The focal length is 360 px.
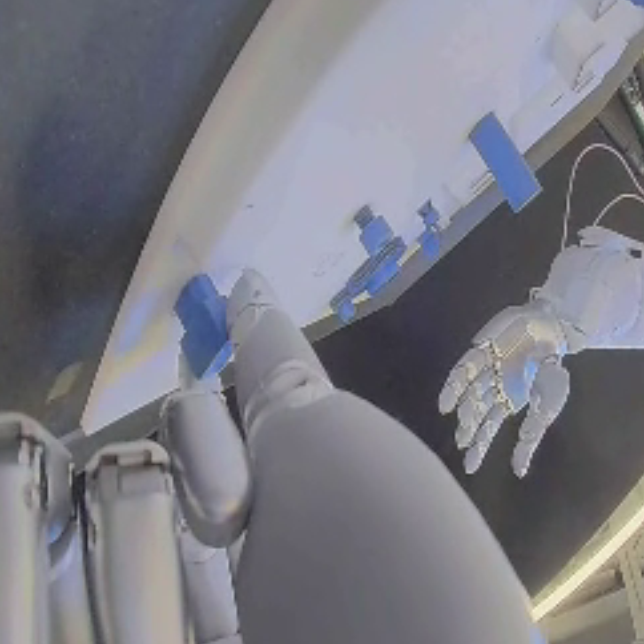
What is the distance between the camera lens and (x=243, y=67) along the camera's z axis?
0.074m

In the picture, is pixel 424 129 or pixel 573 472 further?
pixel 573 472

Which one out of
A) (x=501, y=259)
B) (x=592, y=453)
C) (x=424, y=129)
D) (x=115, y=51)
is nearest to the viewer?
(x=115, y=51)

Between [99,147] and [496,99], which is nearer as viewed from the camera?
[99,147]

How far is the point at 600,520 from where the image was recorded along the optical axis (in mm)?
1095

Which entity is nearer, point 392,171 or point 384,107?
point 384,107

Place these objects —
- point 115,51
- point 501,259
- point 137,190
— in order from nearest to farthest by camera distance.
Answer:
point 115,51
point 137,190
point 501,259

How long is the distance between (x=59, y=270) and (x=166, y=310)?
53 millimetres

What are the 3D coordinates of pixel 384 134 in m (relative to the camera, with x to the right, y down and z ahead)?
(0.020, -0.049, 0.112)

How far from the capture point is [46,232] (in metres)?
0.069

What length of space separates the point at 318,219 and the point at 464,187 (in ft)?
0.645

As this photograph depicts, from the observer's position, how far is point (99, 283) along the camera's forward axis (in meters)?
0.098

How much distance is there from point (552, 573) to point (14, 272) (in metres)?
1.679

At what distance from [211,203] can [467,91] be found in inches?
3.81

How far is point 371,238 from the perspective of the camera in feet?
0.485

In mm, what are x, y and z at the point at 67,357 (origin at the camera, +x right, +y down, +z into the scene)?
(-92, 7, 111)

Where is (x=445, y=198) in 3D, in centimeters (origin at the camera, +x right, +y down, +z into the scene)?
(9.8, -8.1, 27.8)

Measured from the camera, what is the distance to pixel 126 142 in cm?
7.0

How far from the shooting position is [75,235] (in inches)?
3.06

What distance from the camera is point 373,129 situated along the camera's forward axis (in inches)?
4.13

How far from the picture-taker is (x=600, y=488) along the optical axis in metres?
1.094

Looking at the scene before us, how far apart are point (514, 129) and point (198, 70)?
0.229 metres

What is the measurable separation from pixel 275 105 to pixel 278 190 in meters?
0.024
